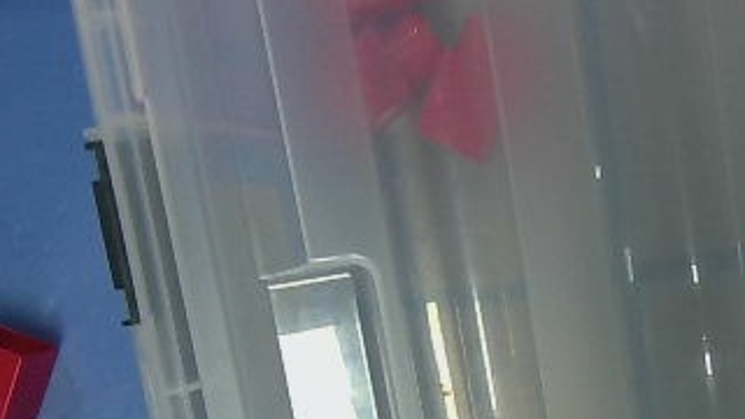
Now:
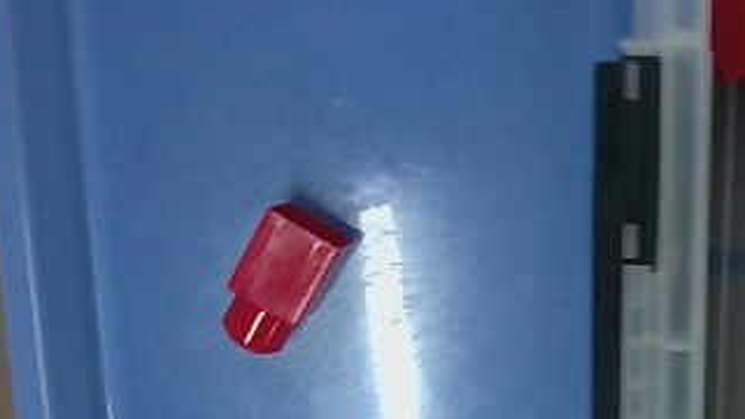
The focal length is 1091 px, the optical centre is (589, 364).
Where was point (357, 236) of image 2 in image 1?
[58, 340]
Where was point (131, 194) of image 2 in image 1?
out of view
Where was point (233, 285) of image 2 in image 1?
out of view
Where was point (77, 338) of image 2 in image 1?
out of view
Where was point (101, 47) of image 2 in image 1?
out of view
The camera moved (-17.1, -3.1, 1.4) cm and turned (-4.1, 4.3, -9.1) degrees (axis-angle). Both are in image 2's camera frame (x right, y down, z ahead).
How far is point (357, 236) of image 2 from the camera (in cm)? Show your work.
Same point in image 1: (58, 340)
Lens distortion: small
With the camera's turn undone = (58, 340) rotated by (4.1, -4.3, 9.1) degrees = (-34, 165)
Parallax in x = -34 - 357 = -391 px
Pixels from centre = -34 - 589 = -623 px
Depth = (focal length · move right - pixels from centre · move ahead) / parallax = (1091 · (-17.1) - (-623) · 1.4) / (-391) = (-18656.1 - (-872.2)) / (-391) = -17783.9 / (-391) = 45.5 cm
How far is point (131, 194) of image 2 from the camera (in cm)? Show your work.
Same point in image 1: out of view, so can't triangulate
Estimated depth ≈ 44.0 cm
